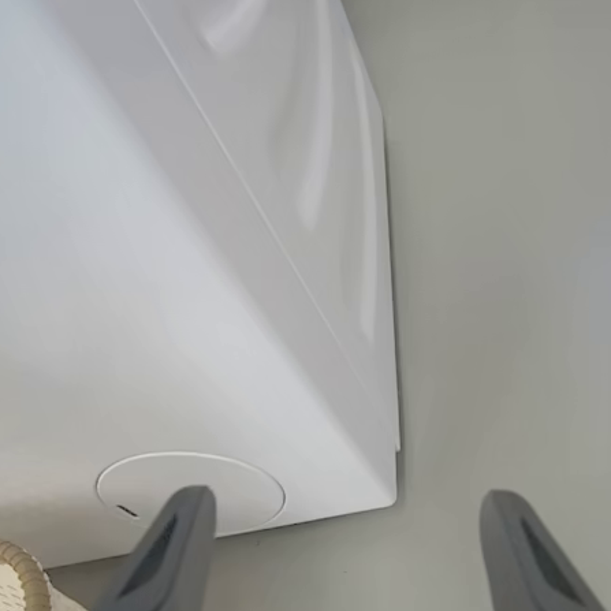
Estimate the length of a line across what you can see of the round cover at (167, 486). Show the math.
True size: about 10.7 cm
Edges: (97, 476), (285, 505)
Size in the image = sqrt((285 - 97)^2 + (505 - 476)^2) = 190 px
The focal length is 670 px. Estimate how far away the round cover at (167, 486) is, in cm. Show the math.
Depth = focal length * true size / size in the image = 670 * 10.7 / 190 = 37.7 cm
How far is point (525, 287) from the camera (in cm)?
47.1
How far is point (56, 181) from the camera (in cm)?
20.7
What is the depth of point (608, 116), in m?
0.527
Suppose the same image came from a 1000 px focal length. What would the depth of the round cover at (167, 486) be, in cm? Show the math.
Depth = focal length * true size / size in the image = 1000 * 10.7 / 190 = 56.3 cm
